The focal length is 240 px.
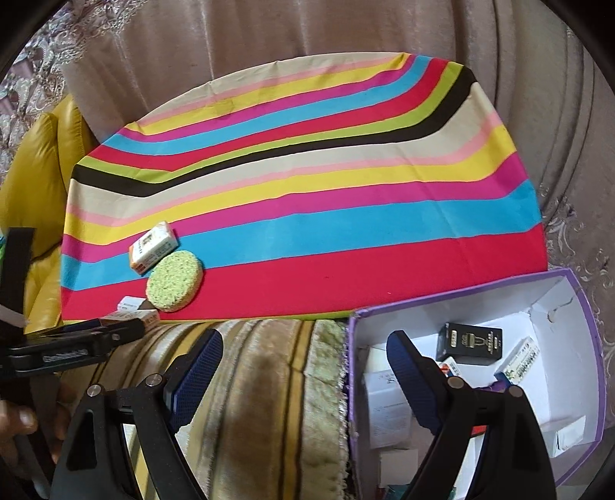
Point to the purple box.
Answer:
(591,347)

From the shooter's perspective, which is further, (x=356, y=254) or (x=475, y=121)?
(x=475, y=121)

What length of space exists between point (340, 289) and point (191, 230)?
229mm

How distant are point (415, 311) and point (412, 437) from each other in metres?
0.148

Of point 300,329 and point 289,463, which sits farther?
point 300,329

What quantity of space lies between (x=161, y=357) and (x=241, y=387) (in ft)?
0.234

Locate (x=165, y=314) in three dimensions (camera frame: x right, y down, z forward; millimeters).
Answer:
(-160, 69, 225)

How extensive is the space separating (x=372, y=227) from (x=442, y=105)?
0.311 m

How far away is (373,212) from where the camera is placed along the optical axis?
0.884 ft

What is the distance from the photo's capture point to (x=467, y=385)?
0.197 ft

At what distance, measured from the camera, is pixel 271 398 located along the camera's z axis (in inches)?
4.76

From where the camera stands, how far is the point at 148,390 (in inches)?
2.25

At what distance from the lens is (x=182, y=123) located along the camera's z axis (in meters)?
0.538

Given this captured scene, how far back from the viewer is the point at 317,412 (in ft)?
0.401

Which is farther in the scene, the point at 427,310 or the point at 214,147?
the point at 214,147

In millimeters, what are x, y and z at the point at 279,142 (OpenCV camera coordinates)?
(-56, -220, 448)

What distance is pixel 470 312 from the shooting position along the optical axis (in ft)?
0.709

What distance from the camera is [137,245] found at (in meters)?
0.276
